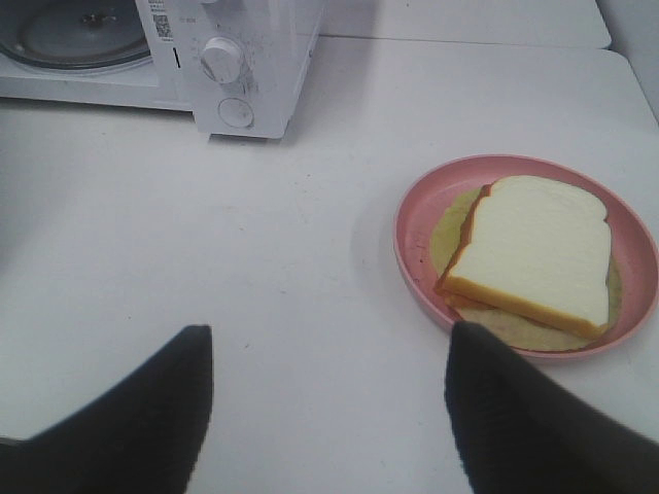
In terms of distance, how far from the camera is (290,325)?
41.2 centimetres

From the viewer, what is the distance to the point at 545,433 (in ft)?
0.25

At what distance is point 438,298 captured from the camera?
1.352ft

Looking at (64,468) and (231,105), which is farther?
(231,105)

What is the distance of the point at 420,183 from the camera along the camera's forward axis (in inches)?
18.72

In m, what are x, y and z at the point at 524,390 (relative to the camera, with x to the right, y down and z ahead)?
(0.033, 0.027, 0.087)

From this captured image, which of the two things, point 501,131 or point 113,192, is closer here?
point 113,192

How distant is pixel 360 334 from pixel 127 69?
395 mm

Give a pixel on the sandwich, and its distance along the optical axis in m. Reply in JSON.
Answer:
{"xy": [536, 251], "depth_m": 0.390}

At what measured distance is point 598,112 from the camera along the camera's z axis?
1.924 ft

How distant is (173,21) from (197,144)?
0.14 meters

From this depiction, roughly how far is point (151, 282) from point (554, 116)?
0.46 metres

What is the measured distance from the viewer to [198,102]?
52.0 centimetres

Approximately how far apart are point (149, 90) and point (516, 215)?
0.39 metres

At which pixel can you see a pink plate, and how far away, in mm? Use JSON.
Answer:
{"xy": [416, 220], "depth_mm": 470}

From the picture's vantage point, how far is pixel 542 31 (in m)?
0.71

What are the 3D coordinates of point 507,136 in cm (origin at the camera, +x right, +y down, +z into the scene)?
(19.4, -9.9, 56.3)

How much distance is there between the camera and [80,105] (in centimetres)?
61.3

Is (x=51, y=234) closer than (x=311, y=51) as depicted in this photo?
Yes
